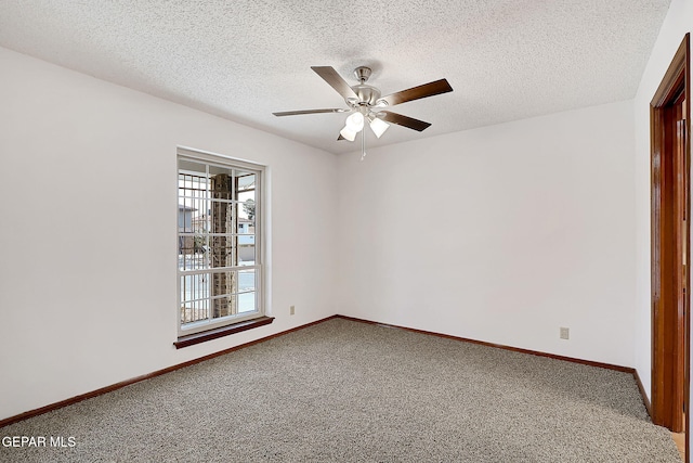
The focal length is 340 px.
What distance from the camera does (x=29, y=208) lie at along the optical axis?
2.35m

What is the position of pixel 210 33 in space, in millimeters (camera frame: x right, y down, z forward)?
(-826, -1205, 2076)

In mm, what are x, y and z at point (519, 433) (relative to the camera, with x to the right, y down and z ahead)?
(1091, 1272, 2156)

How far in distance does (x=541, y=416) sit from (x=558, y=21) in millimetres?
2512

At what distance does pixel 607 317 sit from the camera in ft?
10.4

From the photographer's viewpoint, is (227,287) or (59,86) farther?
(227,287)

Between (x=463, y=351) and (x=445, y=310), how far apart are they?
607mm

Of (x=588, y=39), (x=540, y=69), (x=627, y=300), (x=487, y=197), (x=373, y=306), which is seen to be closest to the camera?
(x=588, y=39)

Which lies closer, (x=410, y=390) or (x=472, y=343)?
(x=410, y=390)

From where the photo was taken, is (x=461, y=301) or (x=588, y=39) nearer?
(x=588, y=39)

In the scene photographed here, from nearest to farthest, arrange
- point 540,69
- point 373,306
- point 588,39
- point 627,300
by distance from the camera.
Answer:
point 588,39
point 540,69
point 627,300
point 373,306

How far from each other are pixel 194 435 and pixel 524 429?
210cm

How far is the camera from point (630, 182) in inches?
121

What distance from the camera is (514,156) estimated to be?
366 centimetres

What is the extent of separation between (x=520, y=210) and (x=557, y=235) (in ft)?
1.40

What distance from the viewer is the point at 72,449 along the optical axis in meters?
2.02

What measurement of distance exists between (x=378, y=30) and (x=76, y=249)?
2.64 meters

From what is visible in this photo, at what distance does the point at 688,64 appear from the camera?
1.56 meters

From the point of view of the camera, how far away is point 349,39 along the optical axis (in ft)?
6.98

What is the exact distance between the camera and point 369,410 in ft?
8.01

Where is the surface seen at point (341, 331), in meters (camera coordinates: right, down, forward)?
(-0.06, 1.29, 4.42)

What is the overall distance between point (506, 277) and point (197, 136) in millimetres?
3529

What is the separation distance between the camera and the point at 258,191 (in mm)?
4176
